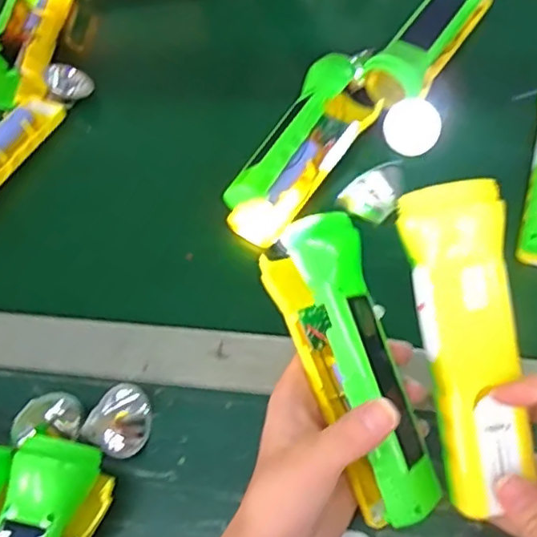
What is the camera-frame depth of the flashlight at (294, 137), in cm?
46.9
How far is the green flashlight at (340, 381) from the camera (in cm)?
31.3
